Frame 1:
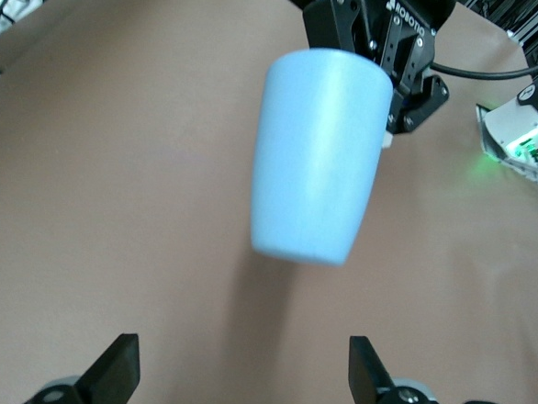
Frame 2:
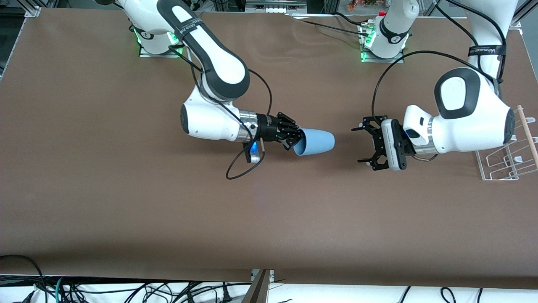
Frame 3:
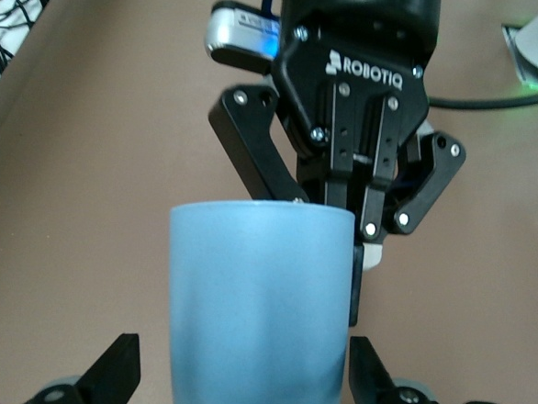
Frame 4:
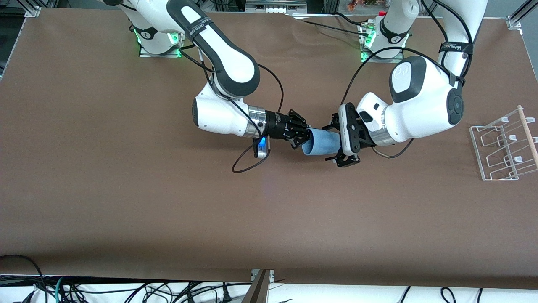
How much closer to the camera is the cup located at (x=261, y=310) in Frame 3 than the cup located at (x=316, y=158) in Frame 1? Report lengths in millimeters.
64

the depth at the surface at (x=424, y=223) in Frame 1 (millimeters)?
663

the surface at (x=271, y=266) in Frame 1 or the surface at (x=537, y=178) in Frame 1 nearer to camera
surface at (x=271, y=266) in Frame 1

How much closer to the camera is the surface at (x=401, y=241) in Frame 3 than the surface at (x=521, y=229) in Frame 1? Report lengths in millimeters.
252

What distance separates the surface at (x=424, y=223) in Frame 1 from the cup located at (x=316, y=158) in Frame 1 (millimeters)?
563

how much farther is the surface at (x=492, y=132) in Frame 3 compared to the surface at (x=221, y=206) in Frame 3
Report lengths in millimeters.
540

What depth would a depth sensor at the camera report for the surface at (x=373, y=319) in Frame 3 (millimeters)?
455

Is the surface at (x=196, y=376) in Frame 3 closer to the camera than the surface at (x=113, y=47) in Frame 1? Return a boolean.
True

